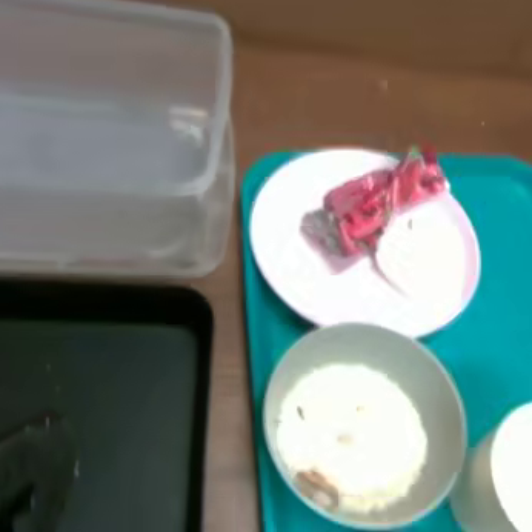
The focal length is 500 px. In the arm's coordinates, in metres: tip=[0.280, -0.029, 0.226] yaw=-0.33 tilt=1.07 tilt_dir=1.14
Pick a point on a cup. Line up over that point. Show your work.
Cup: at (515, 465)
Spot straight below the gripper: below the picture
Gap right in the picture ≈ 0.133 m
Gap up in the picture ≈ 0.033 m
Picture right, in the arm's axes = (cos(yaw), sin(yaw)) = (cos(-0.33), sin(-0.33)) = (0.946, -0.324)
Picture up, in the arm's axes = (-sin(yaw), cos(yaw)) = (0.324, 0.946)
Move = gap right × picture right + gap up × picture up = 0.133 × (0.946, -0.324) + 0.033 × (0.324, 0.946) = (0.137, -0.012) m
New position = tip + move = (0.280, -0.029) + (0.137, -0.012) = (0.417, -0.041) m
Distance to move = √(0.137² + (-0.012)²) = 0.138 m
Lined up to begin with (within 0.02 m)? 0.138 ≥ 0.02, so no
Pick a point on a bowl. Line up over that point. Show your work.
Bowl: at (363, 418)
Spot straight below the gripper: below the picture
Gap right in the picture ≈ 0.072 m
Gap up in the picture ≈ 0.072 m
Picture right, in the arm's axes = (cos(yaw), sin(yaw)) = (cos(-0.33), sin(-0.33)) = (0.946, -0.324)
Picture up, in the arm's axes = (-sin(yaw), cos(yaw)) = (0.324, 0.946)
Move = gap right × picture right + gap up × picture up = 0.072 × (0.946, -0.324) + 0.072 × (0.324, 0.946) = (0.091, 0.045) m
New position = tip + move = (0.280, -0.029) + (0.091, 0.045) = (0.371, 0.016) m
Distance to move = √(0.091² + 0.045²) = 0.102 m
Lined up to begin with (within 0.02 m)? 0.102 ≥ 0.02, so no
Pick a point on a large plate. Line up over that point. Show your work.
Large plate: at (438, 265)
Spot straight below the gripper: below the picture
Gap right in the picture ≈ 0.143 m
Gap up in the picture ≈ 0.203 m
Picture right, in the arm's axes = (cos(yaw), sin(yaw)) = (cos(-0.33), sin(-0.33)) = (0.946, -0.324)
Picture up, in the arm's axes = (-sin(yaw), cos(yaw)) = (0.324, 0.946)
Move = gap right × picture right + gap up × picture up = 0.143 × (0.946, -0.324) + 0.203 × (0.324, 0.946) = (0.201, 0.146) m
New position = tip + move = (0.280, -0.029) + (0.201, 0.146) = (0.481, 0.117) m
Distance to move = √(0.201² + 0.146²) = 0.248 m
Lined up to begin with (within 0.02 m)? 0.248 ≥ 0.02, so no
